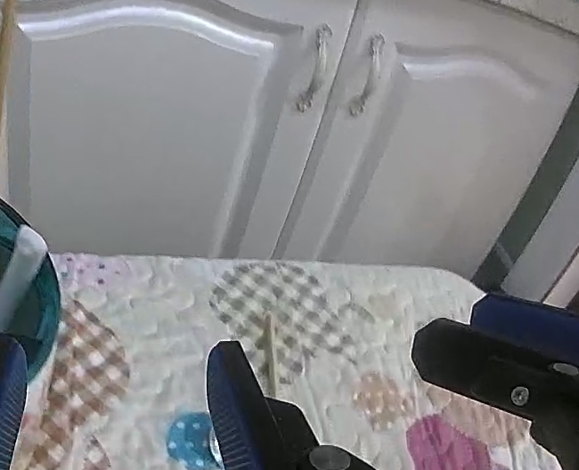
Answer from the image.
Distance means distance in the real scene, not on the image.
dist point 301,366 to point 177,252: 15.6 inches
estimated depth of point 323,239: 31.9 inches
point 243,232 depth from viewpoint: 29.5 inches
